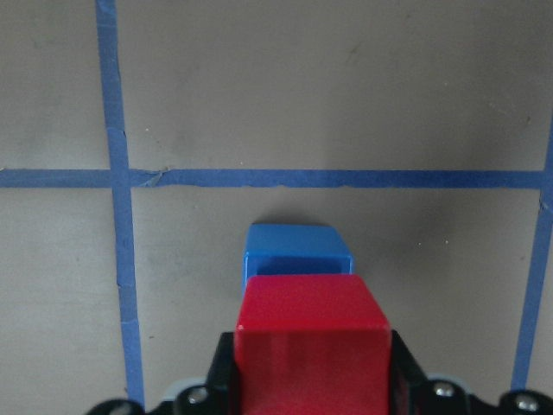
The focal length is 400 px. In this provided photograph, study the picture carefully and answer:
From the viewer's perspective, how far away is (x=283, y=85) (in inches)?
8.19

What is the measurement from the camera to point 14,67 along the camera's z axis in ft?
0.67

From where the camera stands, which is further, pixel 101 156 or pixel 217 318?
pixel 217 318

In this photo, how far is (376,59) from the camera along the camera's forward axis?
0.21 meters

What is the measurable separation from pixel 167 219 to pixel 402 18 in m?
0.16

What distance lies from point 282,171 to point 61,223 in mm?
125

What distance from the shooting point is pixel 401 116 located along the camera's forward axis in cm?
21.3

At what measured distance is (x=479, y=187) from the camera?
0.22 metres

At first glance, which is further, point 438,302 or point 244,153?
point 438,302

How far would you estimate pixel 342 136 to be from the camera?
214mm

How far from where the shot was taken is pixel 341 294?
0.482 feet

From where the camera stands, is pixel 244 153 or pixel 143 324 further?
pixel 143 324

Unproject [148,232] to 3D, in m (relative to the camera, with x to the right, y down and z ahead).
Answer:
(-0.072, 0.014, 0.223)

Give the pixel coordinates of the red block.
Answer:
(310, 345)

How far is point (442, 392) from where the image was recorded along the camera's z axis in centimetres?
10.8

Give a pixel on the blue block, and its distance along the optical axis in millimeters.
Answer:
[294,249], 183 millimeters

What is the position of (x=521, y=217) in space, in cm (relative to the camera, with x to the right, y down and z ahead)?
(13.7, 0.6, 22.6)

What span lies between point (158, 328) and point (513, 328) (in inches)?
8.36

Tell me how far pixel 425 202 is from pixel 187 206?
0.13m
